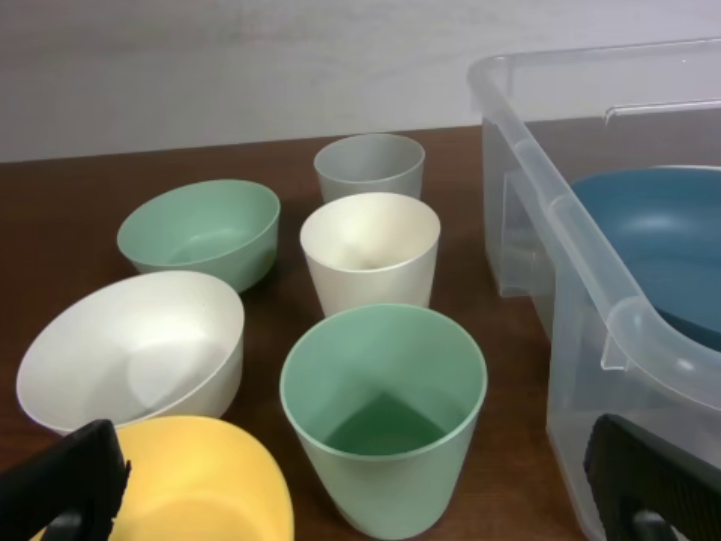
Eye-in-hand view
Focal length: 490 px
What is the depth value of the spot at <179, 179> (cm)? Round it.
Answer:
54cm.
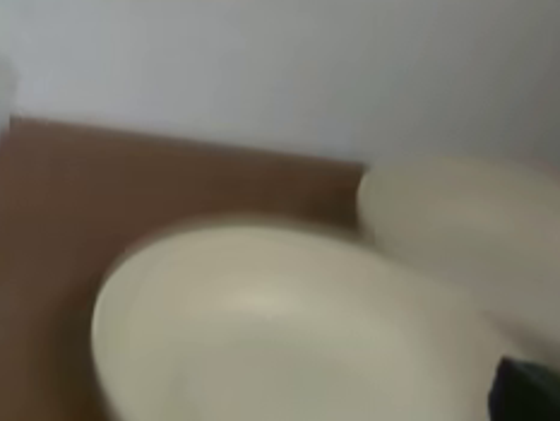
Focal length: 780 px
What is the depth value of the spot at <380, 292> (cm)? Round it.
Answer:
44cm.
